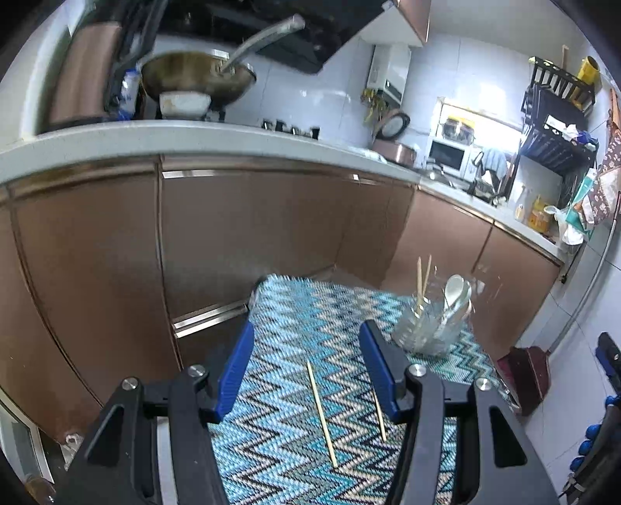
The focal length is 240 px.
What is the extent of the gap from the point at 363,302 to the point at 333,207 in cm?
27.7

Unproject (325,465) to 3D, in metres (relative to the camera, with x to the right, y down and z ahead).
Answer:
(0.024, 0.269, 0.228)

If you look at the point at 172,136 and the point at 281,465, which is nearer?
the point at 281,465

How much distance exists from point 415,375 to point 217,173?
39.6 cm

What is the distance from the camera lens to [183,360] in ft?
1.617

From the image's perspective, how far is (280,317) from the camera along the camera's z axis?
1.575ft

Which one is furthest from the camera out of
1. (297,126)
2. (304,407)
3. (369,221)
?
(297,126)

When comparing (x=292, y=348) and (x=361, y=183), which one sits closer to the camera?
(x=292, y=348)

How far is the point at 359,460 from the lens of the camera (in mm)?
237

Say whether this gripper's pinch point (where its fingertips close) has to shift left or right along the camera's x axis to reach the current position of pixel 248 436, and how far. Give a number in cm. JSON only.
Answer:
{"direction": "left", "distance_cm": 7.8}

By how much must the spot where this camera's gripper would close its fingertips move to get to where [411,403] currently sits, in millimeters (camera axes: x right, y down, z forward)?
(37, 15, -63)

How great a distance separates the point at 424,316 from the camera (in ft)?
1.346

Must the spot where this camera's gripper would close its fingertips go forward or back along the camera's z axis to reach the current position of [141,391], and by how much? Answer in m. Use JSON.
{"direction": "back", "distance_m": 0.068}

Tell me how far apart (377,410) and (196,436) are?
359 millimetres

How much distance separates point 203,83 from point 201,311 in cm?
51.8

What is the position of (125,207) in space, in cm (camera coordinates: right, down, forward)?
(-26.8, -8.0, 26.9)

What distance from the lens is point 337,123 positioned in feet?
4.164

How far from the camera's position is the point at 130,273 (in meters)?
0.320

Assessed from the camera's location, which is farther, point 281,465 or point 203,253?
point 203,253

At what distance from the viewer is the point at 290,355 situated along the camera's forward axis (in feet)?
1.308

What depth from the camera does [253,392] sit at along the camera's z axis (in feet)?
1.034

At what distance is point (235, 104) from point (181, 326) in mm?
873

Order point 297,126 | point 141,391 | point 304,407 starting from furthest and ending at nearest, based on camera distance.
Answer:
point 297,126 > point 304,407 > point 141,391

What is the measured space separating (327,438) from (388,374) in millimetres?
277

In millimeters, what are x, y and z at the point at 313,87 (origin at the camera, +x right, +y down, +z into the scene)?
(31, -917, 1014)

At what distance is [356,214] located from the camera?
2.547 ft

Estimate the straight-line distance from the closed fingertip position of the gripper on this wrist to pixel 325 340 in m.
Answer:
0.342
